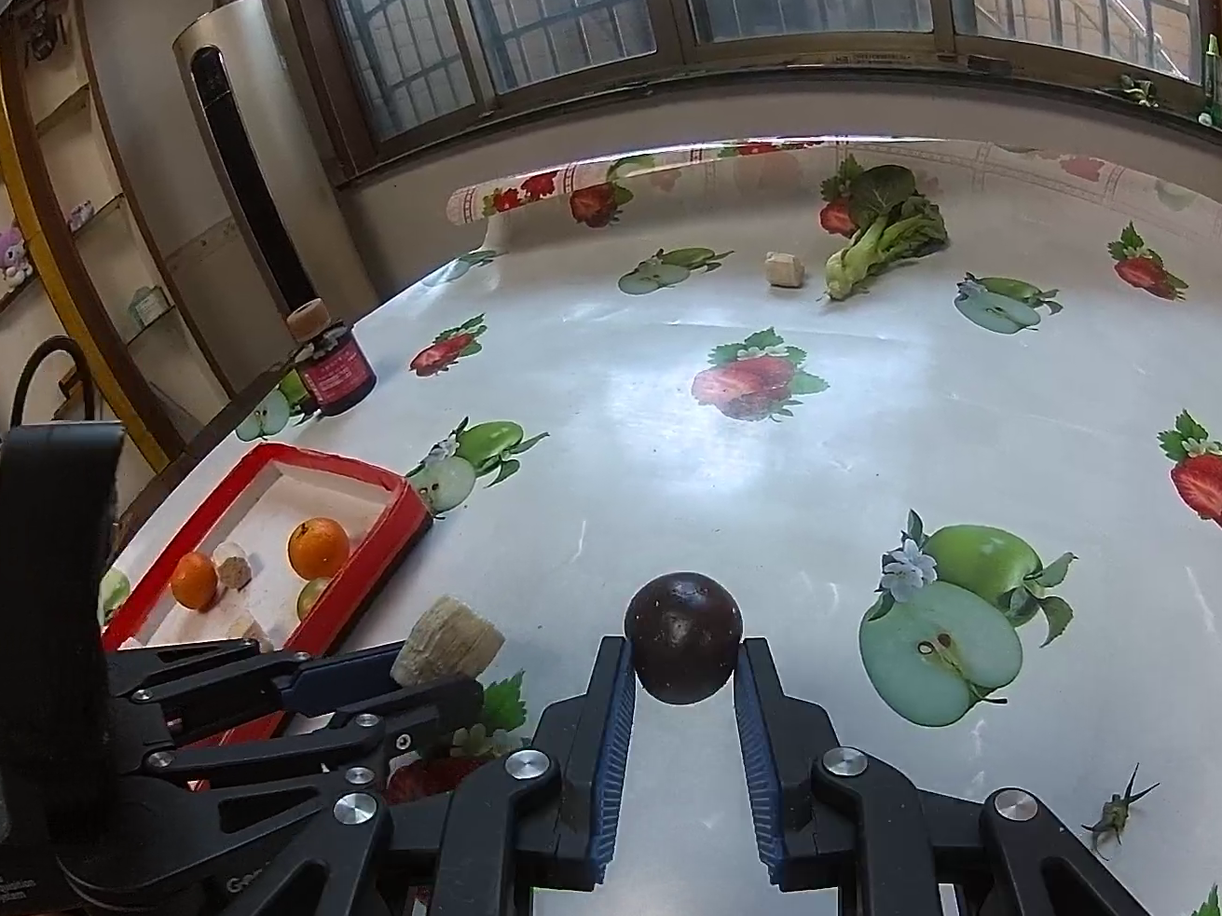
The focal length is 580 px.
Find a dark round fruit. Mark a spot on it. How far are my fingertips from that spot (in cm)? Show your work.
Where the fingertips would meet: at (684, 665), depth ≈ 12.9 cm
Dark round fruit: at (684, 636), depth ≈ 11.3 cm
Ahead = object depth - fingertip depth = 11.3 - 12.9 = -1.6 cm
Right of the fingertips ≈ 0.0 cm
Down from the fingertips ≈ -1.0 cm
Distance = √(ahead² + right² + down²) = √((-1.6)² + 0.0² + (-1.0)²) = 1.9 cm
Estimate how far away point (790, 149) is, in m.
0.394
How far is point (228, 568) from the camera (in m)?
0.263
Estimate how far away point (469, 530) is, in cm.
27.0
